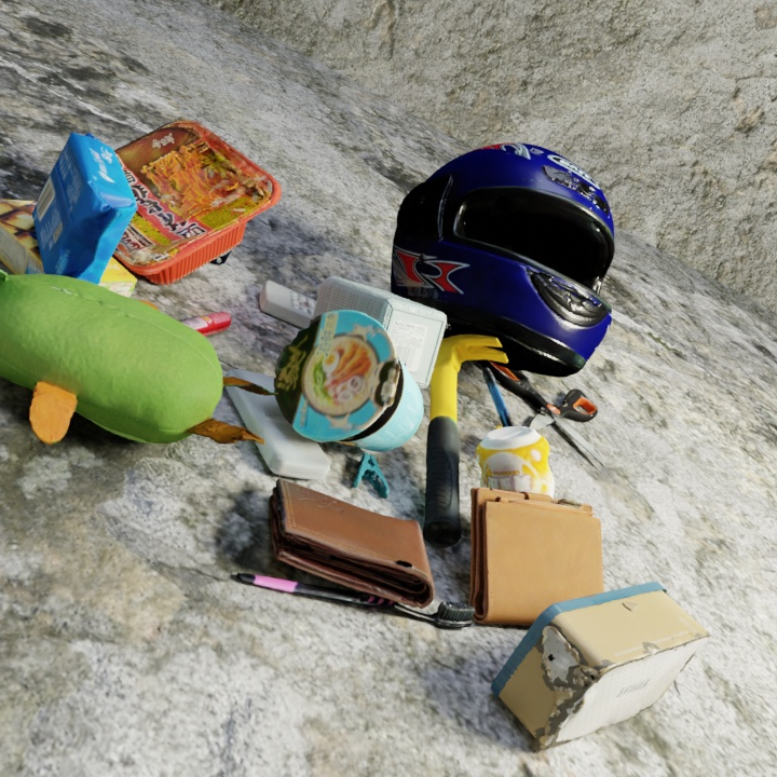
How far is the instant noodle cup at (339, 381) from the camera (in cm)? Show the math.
Edge pixels: (273, 389), (420, 389)
Real span ≈ 12.6 cm
Apparent span = 420 - 273 = 147 px
Focal length ≈ 990 px
Depth = focal length × real span / apparent span = 990 × 12.6 / 147 = 84.9 cm
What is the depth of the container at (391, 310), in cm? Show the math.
Edge pixels: (315, 305), (438, 351)
Real span ≈ 13.0 cm
Apparent span = √((438 - 315)² + (351 - 305)²) = 131 px
Depth = focal length × real span / apparent span = 990 × 13.0 / 131 = 98.2 cm
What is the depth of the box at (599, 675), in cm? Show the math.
Edge pixels: (524, 727), (665, 590)
Real span ≈ 14.1 cm
Apparent span = √((665 - 524)² + (727 - 590)²) = 197 px
Depth = focal length × real span / apparent span = 990 × 14.1 / 197 = 70.9 cm
